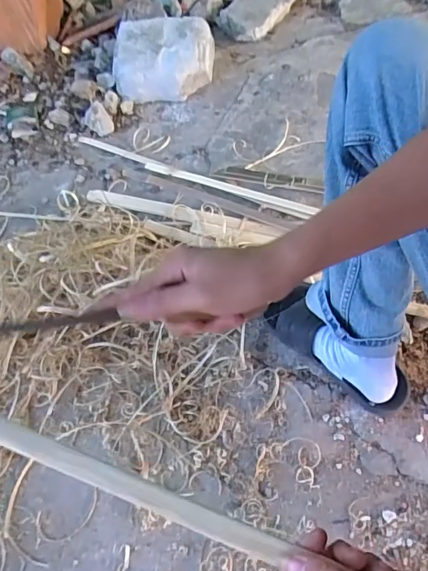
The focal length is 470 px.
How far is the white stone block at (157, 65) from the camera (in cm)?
117.8
